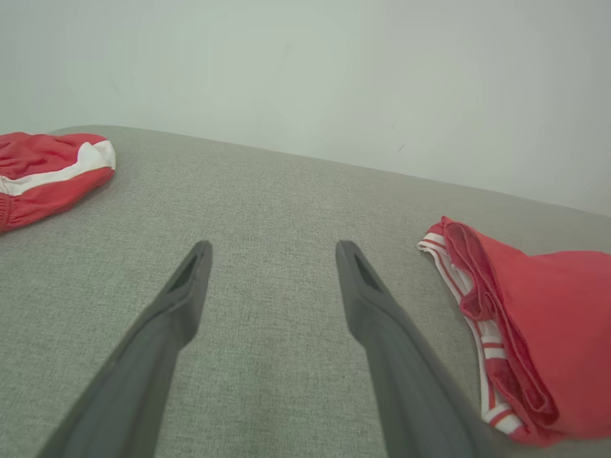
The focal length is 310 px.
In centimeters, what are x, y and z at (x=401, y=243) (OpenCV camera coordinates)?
(9.1, 1.4, 30.6)

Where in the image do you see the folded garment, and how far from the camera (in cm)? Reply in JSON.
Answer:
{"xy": [555, 331], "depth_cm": 21.8}

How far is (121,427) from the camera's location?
0.051 m

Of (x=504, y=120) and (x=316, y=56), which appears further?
(x=504, y=120)

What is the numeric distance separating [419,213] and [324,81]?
35.0 centimetres

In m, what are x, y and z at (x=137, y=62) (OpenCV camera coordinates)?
(-0.309, -0.311, 0.544)

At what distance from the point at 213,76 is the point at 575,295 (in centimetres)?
59.7

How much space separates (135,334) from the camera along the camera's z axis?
0.067m

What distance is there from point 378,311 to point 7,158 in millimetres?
339

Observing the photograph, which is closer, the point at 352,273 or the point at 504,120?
the point at 352,273

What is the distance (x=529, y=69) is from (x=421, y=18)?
0.745 ft

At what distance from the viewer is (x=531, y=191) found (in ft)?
2.397

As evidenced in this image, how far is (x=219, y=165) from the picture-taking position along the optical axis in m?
0.371

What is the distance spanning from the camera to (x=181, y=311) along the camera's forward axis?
78mm

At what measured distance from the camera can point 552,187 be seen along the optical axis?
72.8cm

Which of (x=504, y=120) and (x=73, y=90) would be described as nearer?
(x=73, y=90)

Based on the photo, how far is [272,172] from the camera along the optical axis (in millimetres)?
381

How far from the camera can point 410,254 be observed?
29.6 cm
